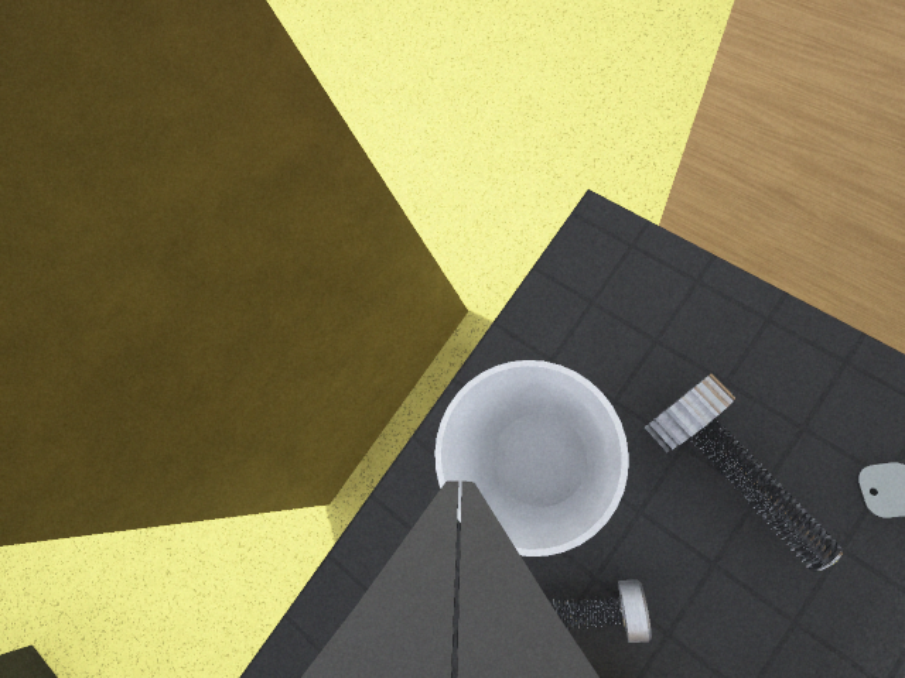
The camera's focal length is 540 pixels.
**Question:** What forward distance along the approach axis separates the fingertips from the cup? Answer in a sentence.
**Answer:** That'd be 17.8 cm.

**Question:** What's the along-axis gap between the gripper tips and the bolt at (611, 612)? Tell me briefly.
**Answer:** Around 11.8 cm forward.

**Question:** Find how much the bolt at (611, 612) is above or below the end effector axis, per the wrist camera. Answer in a sentence.
**Answer:** Go 13.7 cm down.

**Question:** Is the bolt at (743, 471) less than 9.8 cm away from the gripper tips or not? Write 1 for yes and 0 for no.
**Answer:** 0

**Question:** up or down, gripper frame, gripper line to point (307, 630), how far
Answer in a sentence.
**Answer:** I'd say 18.6 cm down.

**Question:** If the end effector should aim straight at point (860, 497), what in-plane move is needed? Answer in a sentence.
**Answer:** 21.8 cm to the right and 8.0 cm down should do it.

